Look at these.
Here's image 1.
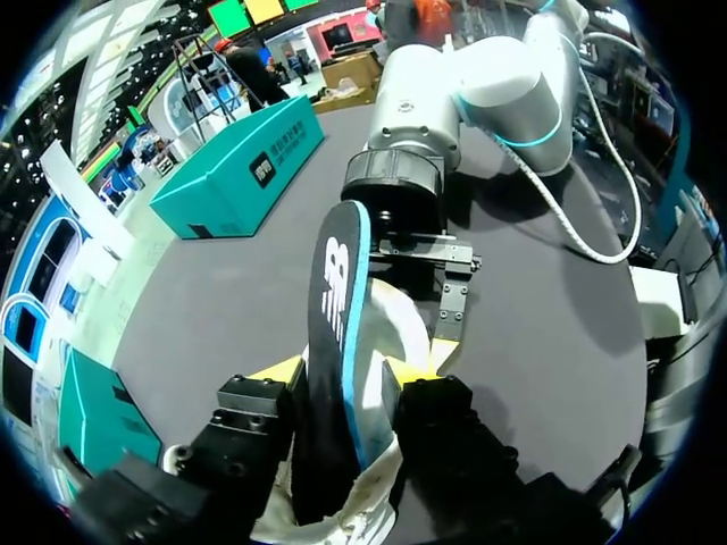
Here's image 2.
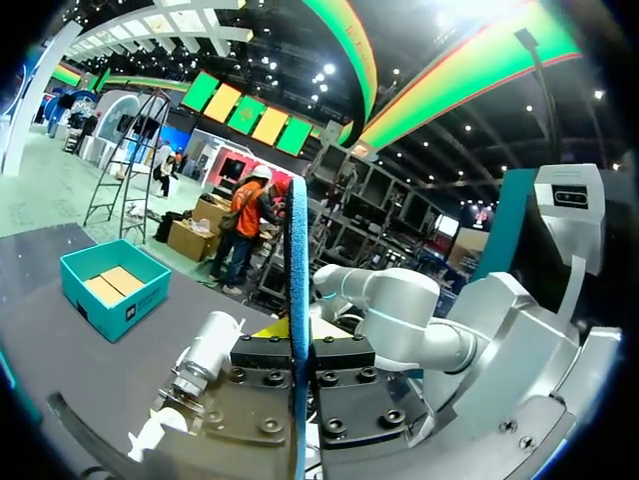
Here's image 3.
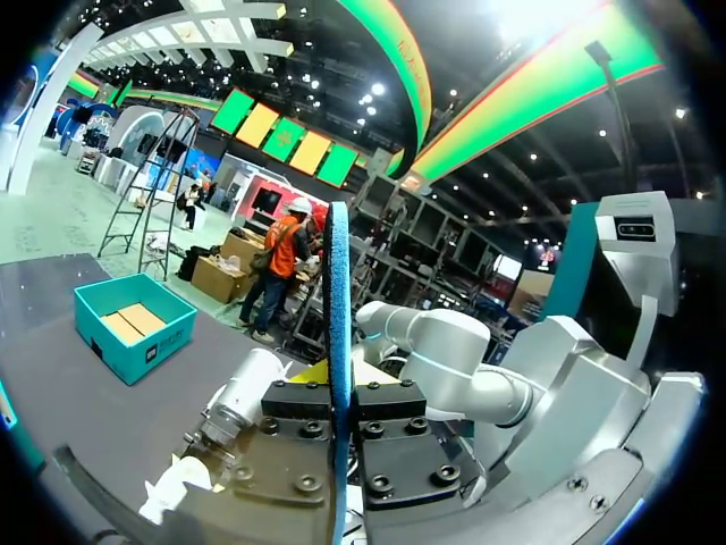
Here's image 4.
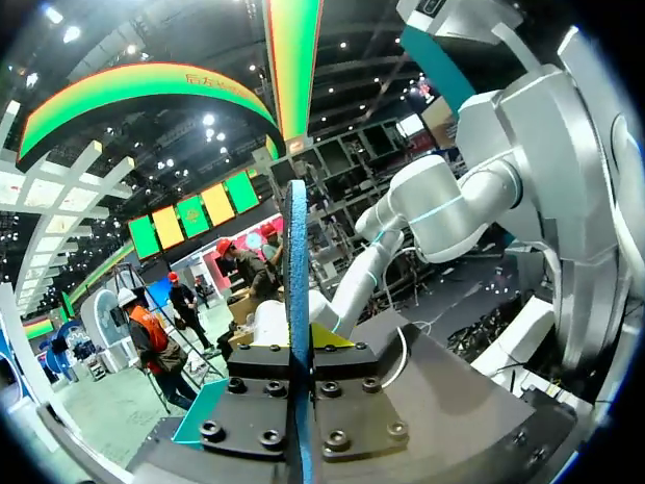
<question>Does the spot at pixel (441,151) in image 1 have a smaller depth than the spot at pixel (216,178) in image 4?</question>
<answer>yes</answer>
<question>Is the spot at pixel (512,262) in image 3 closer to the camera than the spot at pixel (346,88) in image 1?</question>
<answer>no</answer>
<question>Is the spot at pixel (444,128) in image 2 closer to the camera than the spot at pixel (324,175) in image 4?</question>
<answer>no</answer>
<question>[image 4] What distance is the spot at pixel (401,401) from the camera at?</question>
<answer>46.2 cm</answer>
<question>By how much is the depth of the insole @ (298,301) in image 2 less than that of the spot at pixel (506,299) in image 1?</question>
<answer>12.7 cm</answer>
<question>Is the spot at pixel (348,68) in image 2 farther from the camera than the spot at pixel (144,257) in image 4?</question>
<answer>no</answer>
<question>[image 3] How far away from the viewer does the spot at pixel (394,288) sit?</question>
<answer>254.1 cm</answer>
